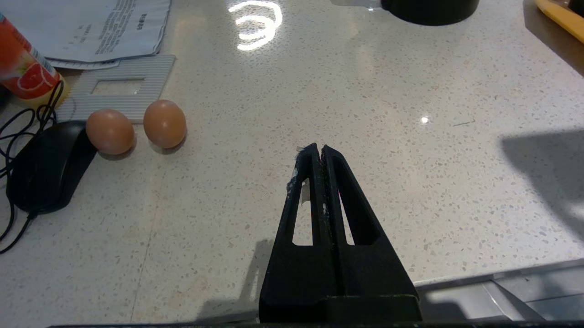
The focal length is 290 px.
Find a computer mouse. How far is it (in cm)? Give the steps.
Pixel: (51, 162)
Edge pixels: (24, 210), (73, 120)
Apparent size = sqrt((73 - 24)**2 + (210 - 120)**2) = 102 px
True size ~ 10.9 cm
Distance from the camera = focal length * true size / apparent size = 290 * 10.9 / 102 = 31.0 cm
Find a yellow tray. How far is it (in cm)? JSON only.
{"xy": [568, 19], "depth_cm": 36.4}
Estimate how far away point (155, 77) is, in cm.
40.5
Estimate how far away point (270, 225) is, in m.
0.275
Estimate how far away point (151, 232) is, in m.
0.282
